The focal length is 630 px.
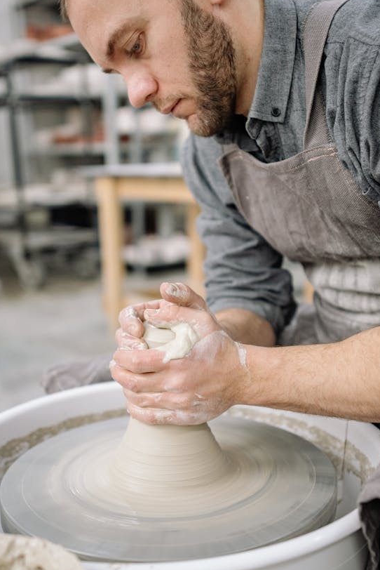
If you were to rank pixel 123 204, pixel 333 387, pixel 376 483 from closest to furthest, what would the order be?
pixel 376 483 < pixel 333 387 < pixel 123 204

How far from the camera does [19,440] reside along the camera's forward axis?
113 centimetres

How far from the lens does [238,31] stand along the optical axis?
1.04m

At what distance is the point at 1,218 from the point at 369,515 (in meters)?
6.22

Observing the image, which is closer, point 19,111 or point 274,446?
point 274,446

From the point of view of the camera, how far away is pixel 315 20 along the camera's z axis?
3.26ft

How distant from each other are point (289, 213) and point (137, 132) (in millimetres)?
3805

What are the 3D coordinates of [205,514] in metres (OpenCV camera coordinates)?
(0.02, 0.32, 0.87)

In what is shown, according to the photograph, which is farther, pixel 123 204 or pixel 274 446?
pixel 123 204

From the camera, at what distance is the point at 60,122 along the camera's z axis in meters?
6.64

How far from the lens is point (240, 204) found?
1236 mm

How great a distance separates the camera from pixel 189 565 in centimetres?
67

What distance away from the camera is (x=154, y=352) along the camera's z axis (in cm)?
88

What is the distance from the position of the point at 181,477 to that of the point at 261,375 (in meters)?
0.19

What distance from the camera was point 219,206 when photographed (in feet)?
4.45

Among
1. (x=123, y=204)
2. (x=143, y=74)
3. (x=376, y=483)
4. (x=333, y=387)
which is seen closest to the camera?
(x=376, y=483)

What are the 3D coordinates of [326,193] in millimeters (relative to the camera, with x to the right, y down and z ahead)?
(221, -148, 1024)

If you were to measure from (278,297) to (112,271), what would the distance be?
221 centimetres

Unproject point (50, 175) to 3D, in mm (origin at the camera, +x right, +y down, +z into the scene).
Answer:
(-1450, -1128, 6585)

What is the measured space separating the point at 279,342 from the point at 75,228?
14.1 feet

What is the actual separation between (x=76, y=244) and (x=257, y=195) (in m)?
4.33

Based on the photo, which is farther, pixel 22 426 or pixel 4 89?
pixel 4 89

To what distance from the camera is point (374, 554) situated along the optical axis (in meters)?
0.75
